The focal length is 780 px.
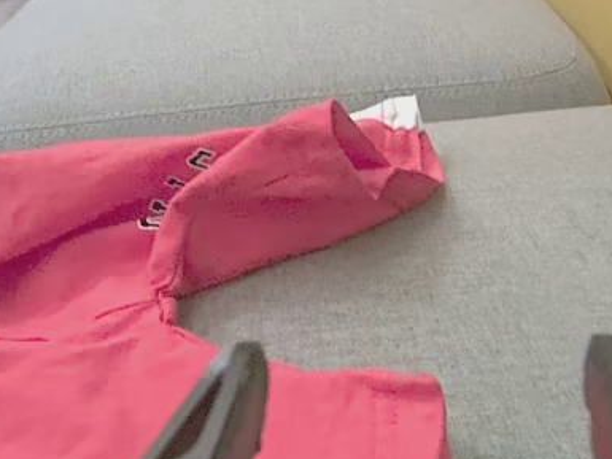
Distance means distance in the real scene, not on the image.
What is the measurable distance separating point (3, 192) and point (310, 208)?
0.104 meters

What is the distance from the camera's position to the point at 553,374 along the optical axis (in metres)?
0.232

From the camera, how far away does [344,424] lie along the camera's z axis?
0.634ft

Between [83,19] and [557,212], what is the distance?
533 mm

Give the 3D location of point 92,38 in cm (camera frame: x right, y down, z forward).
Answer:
(-17.0, -15.3, 68.4)

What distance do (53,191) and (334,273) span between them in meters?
0.102

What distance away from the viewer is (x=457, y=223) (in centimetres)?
31.7

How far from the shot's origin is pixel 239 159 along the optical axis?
270mm

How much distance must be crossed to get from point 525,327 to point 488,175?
0.125m

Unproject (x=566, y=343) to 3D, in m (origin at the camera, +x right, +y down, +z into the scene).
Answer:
(0.084, 0.037, 0.243)

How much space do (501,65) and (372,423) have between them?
478mm

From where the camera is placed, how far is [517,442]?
8.29 inches

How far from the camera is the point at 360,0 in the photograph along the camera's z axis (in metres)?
0.701

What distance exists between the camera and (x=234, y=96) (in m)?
0.607

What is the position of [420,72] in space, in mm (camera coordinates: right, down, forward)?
(89, -120, 610)

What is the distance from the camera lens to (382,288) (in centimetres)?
28.0

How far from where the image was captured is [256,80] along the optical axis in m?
0.612
